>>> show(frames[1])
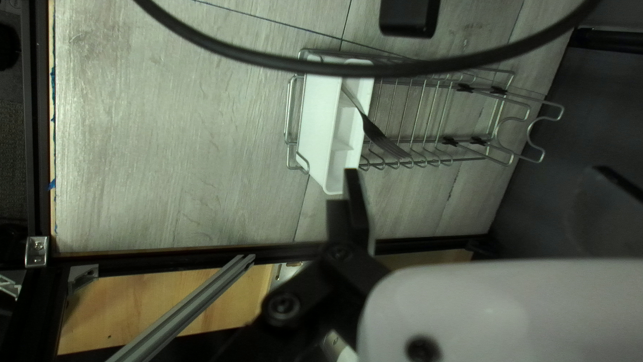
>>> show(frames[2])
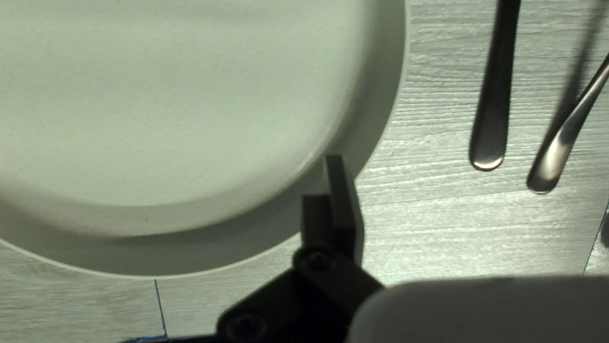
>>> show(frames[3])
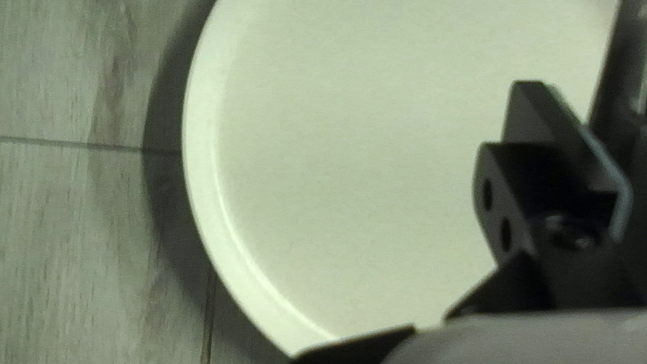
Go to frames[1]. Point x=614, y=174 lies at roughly 13.5 cm from the camera.
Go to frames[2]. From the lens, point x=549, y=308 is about 7.6 cm away.
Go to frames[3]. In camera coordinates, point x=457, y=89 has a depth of 37.5 cm.
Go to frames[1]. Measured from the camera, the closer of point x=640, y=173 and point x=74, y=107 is point x=74, y=107.
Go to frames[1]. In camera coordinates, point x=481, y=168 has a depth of 70.8 cm.
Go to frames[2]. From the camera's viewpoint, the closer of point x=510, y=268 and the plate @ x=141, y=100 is the plate @ x=141, y=100.
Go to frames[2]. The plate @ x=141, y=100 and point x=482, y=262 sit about 25.1 cm from each other.
